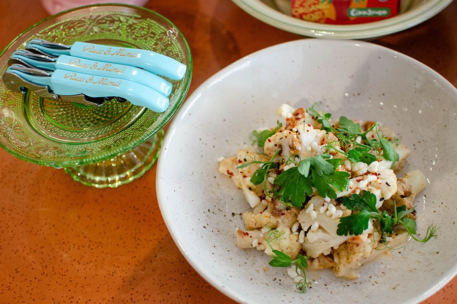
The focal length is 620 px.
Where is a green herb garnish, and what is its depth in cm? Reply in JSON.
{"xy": [382, 217], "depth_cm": 40.5}
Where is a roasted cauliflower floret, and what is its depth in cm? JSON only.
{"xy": [371, 180], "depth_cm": 40.7}
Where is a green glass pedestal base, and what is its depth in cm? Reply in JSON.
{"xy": [120, 166], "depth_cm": 51.1}
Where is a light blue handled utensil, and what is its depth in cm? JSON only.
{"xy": [83, 86], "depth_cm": 43.1}
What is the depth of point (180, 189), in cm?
44.3
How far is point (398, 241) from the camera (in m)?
0.417
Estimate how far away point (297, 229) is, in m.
0.417
